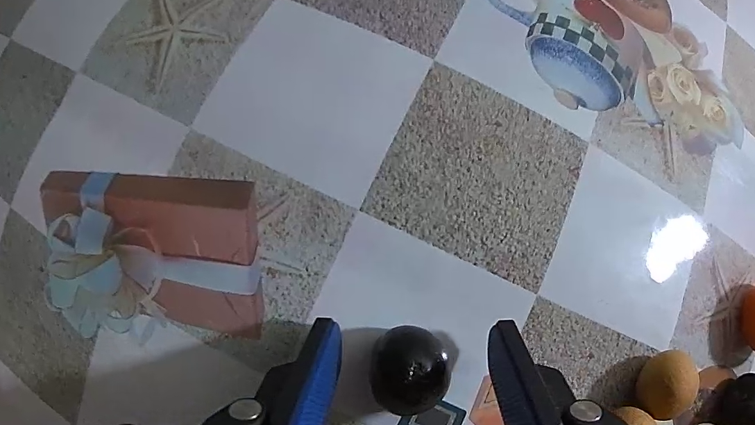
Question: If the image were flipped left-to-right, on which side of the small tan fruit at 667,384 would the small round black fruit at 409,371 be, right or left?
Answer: right

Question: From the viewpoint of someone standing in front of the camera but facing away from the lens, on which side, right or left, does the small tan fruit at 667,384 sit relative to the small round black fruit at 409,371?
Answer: right

